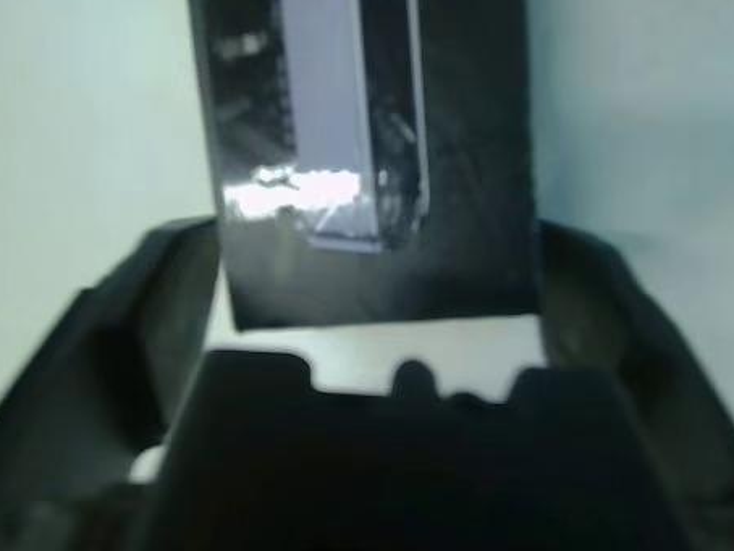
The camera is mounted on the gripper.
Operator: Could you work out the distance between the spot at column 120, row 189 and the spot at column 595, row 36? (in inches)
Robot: 5.0 in
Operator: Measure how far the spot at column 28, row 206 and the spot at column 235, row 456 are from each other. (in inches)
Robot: 5.3 in
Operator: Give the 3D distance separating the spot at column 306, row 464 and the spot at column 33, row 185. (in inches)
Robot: 5.4 in
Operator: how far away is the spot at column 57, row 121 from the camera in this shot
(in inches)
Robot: 5.2 in
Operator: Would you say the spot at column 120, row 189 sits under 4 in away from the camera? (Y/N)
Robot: N
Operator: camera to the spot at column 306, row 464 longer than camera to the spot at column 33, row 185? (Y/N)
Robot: N
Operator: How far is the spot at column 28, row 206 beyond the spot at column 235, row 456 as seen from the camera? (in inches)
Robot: 3.7 in
